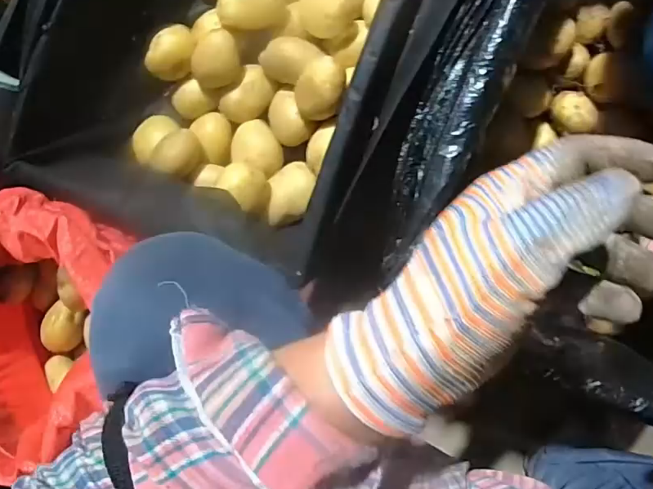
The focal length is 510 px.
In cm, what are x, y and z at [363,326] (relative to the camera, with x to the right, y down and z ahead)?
(1.3, 3.0, 18.3)

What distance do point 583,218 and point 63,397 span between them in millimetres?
393

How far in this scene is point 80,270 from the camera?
36.5cm

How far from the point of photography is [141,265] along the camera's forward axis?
0.881 ft

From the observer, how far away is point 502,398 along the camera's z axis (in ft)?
2.03

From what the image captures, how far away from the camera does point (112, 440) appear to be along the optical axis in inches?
8.84

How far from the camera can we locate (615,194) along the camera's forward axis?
0.489 ft

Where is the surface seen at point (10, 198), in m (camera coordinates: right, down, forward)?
(-0.295, -0.046, 0.396)

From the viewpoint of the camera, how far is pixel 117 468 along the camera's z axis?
0.22 metres

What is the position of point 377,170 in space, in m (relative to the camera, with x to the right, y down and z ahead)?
(0.043, -0.064, 0.430)

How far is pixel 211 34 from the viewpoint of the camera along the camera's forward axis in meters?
0.58

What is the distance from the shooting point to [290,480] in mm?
175

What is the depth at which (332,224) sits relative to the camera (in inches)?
17.00
